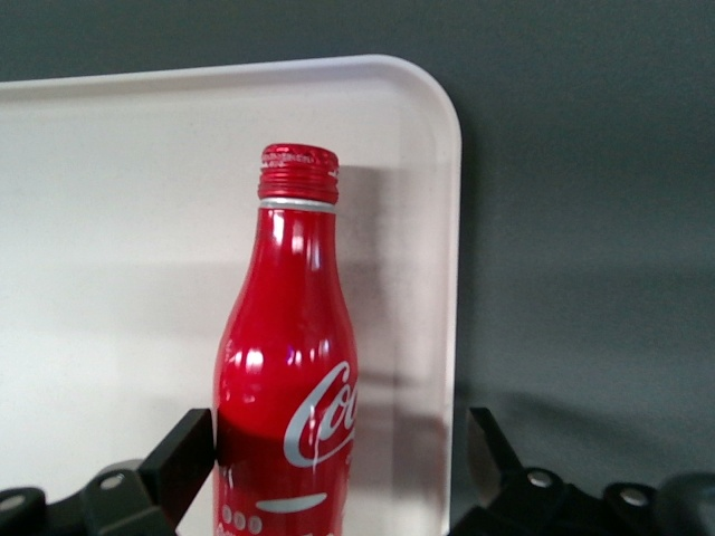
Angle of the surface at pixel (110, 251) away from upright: 90°
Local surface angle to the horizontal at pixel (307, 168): 34°
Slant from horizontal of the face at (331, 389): 56°
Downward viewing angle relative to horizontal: 78°
